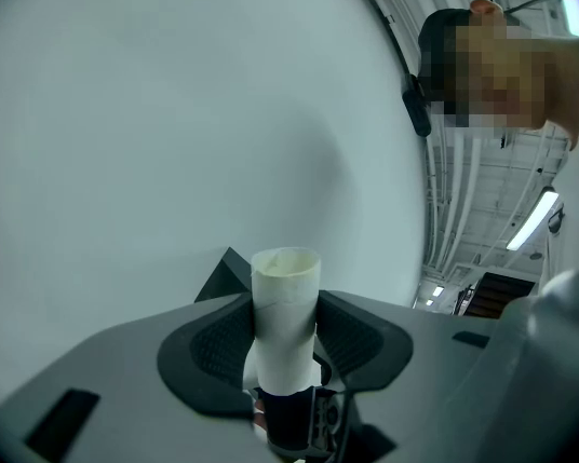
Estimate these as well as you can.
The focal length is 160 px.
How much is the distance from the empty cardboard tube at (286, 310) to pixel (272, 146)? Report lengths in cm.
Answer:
about 22.7 cm
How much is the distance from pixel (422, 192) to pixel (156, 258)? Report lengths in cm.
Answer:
about 194.2 cm
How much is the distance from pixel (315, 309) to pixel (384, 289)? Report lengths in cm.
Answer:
about 99.8 cm
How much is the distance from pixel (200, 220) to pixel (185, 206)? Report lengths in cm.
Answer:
about 2.6 cm
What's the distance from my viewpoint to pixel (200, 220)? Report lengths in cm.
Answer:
about 18.6 cm
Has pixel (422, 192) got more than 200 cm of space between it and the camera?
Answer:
no
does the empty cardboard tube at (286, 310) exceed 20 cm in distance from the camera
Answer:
no
